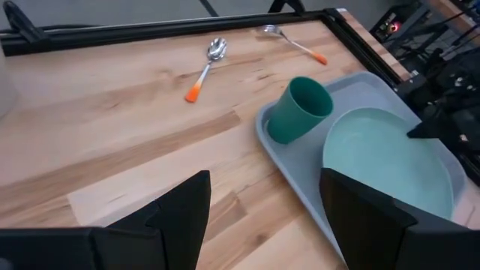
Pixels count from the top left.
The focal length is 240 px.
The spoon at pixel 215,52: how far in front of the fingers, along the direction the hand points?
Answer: Around 41.0 centimeters forward.
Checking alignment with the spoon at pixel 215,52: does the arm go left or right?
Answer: Easy: left.
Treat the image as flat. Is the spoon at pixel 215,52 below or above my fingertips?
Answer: In the image, the spoon at pixel 215,52 is above the fingertips.
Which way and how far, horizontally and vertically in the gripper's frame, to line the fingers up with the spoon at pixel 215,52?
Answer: Go 6.4 centimeters left and 5.0 centimeters up.
